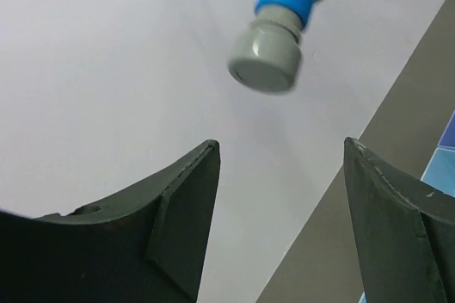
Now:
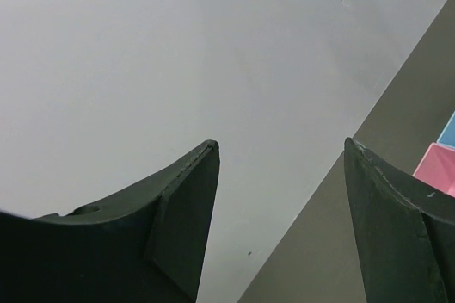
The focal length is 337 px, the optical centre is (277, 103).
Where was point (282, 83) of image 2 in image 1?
[256, 137]
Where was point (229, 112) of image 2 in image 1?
hidden
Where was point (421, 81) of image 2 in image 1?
[392, 134]
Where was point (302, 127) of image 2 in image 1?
[276, 182]
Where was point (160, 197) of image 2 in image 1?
on the gripper
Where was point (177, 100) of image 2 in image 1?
[146, 156]
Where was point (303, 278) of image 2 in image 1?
out of view
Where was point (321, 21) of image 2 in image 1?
hidden
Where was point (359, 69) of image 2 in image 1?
[331, 122]
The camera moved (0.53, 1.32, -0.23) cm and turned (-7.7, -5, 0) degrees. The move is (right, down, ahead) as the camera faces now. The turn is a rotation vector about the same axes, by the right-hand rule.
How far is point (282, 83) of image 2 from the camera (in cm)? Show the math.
Same point in image 1: (256, 137)
Lens distortion: small
Without the rotation = (256, 137) rotated by (7.7, 5, 0) degrees = (286, 92)
Parallax in y = 92 - 83 = 9 px, too small to triangulate
Depth ≈ 53.0 cm
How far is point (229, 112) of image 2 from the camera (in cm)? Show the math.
Same point in image 1: hidden, so can't triangulate
Depth ≈ 50.4 cm
